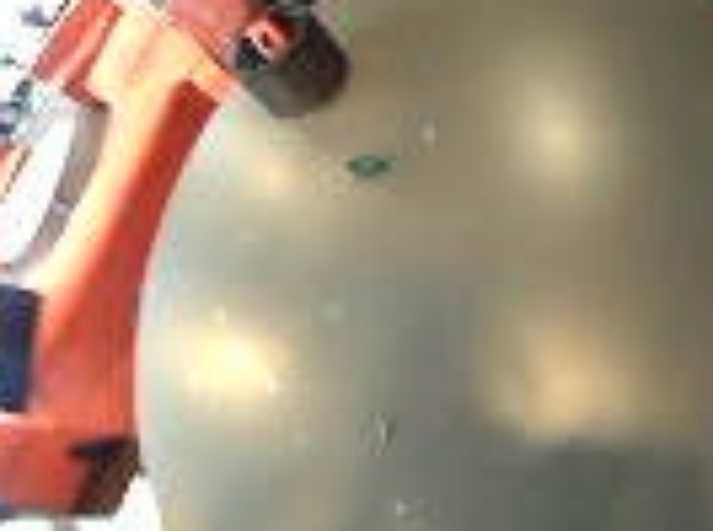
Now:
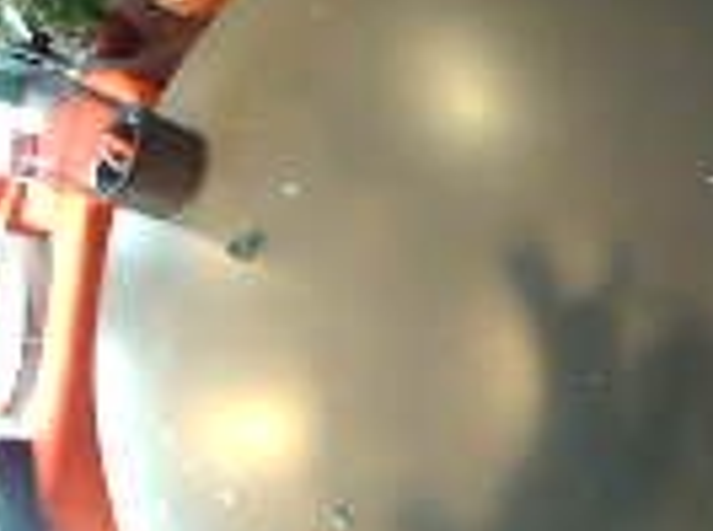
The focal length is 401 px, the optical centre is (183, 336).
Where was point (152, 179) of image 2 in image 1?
[292, 76]
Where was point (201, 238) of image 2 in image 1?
[320, 147]
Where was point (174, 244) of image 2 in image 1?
[289, 143]
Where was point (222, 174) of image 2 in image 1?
[355, 96]
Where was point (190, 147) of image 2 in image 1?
[332, 61]
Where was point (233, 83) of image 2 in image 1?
[388, 20]
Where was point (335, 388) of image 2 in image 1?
[415, 316]
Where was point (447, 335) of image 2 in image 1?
[529, 303]
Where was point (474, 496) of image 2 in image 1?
[509, 441]
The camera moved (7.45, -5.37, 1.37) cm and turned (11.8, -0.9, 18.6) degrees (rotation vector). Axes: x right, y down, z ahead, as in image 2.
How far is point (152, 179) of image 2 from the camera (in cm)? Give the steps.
Match in image 1: (292, 76)
Lens distortion: too large to triangulate
Depth ~ 40.9 cm
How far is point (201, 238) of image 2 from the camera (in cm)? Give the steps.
Match in image 1: (320, 147)
Lens distortion: too large to triangulate
Depth ~ 42.5 cm
